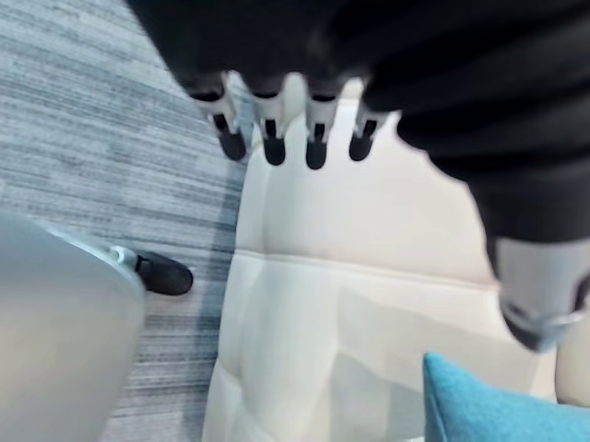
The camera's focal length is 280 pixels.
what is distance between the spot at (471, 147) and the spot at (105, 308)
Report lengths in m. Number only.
0.186
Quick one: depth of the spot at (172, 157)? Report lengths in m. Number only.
0.572
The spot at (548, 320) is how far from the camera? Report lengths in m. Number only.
0.122
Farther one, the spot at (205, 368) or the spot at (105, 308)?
spot at (205, 368)
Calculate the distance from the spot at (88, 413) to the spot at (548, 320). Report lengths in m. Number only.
0.234
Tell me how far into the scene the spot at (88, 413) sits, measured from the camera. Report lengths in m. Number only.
0.150
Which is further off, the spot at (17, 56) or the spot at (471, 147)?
spot at (17, 56)
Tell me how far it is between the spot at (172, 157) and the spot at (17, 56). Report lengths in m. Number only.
0.298
